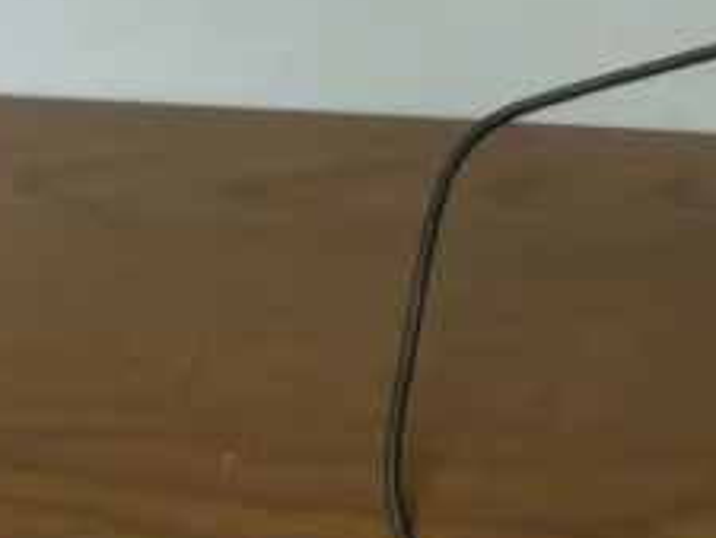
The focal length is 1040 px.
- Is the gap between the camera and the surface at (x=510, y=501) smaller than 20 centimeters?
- No.
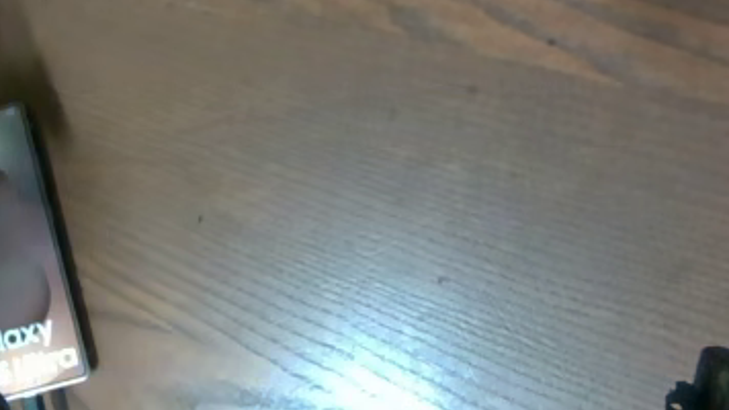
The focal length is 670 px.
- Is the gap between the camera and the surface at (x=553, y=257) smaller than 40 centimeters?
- Yes.
